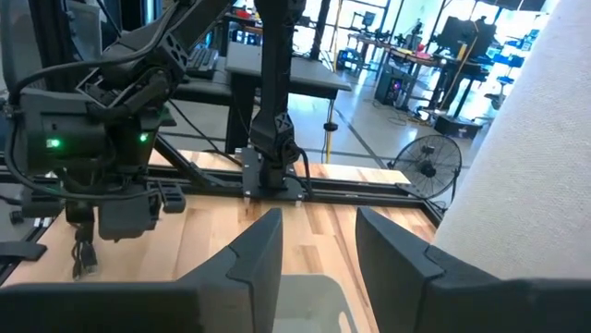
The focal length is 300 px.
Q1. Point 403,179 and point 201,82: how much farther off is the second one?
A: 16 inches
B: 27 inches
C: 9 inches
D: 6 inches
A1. C

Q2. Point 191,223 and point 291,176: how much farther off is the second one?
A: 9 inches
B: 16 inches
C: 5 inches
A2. C

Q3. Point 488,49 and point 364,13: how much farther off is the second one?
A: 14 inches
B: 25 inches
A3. B

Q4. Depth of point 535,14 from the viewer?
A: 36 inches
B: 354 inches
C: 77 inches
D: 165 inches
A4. D

